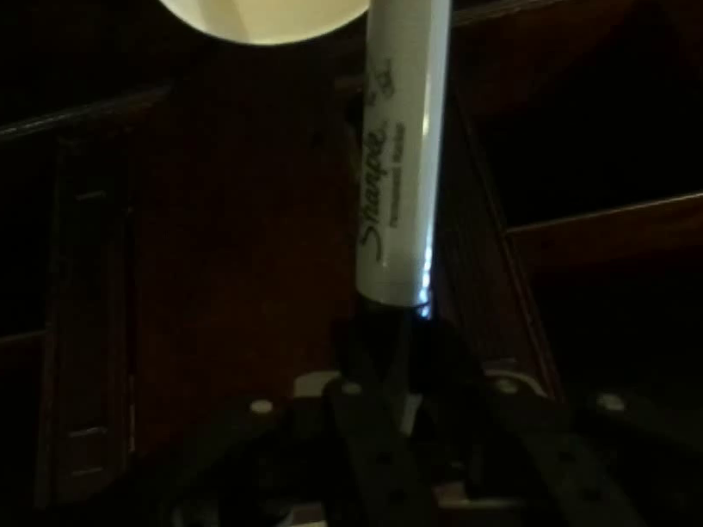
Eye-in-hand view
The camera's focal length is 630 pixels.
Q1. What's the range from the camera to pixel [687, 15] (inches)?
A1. Approximately 15.6 inches

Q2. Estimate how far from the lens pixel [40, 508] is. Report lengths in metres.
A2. Approximately 0.279 metres

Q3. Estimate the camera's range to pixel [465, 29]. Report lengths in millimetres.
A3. Approximately 375 millimetres

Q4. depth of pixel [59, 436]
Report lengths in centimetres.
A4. Approximately 29.4 centimetres

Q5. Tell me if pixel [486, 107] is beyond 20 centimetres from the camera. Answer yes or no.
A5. Yes

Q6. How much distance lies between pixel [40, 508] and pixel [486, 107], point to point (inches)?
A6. Approximately 13.9 inches

